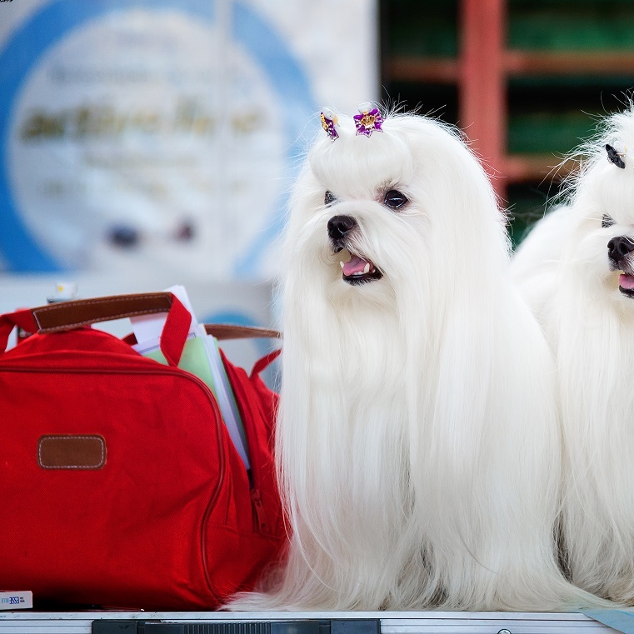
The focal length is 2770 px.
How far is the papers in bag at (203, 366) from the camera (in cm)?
213.2
